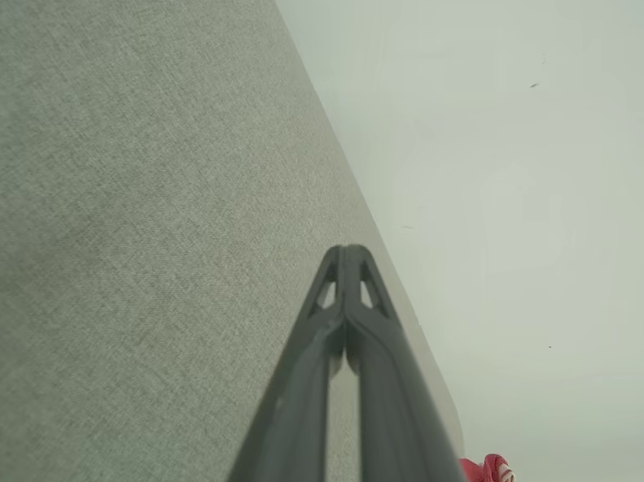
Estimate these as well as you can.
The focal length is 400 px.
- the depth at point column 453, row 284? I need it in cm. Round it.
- ~73 centimetres
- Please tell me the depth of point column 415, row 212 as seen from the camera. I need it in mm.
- ~685 millimetres
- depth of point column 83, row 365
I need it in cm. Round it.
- ~13 centimetres
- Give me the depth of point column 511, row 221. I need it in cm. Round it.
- ~63 centimetres
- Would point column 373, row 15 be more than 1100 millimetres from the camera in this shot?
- No
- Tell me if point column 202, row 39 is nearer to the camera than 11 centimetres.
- No
